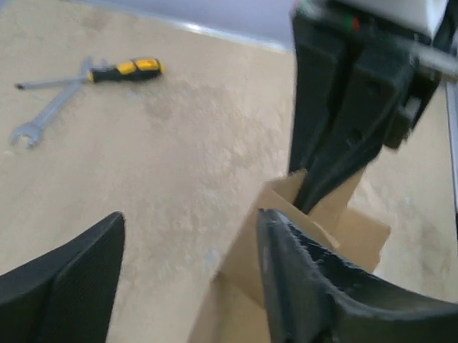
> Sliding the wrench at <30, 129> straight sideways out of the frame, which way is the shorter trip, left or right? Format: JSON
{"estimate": "left"}
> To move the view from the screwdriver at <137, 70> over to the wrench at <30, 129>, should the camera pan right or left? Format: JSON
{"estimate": "left"}
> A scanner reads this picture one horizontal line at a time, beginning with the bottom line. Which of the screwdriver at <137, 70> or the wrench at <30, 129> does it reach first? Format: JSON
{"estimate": "the wrench"}
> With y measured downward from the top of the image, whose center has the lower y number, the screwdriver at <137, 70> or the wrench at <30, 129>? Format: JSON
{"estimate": "the screwdriver"}
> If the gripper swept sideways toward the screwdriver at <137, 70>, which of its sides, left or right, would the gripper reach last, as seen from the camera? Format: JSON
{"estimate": "left"}
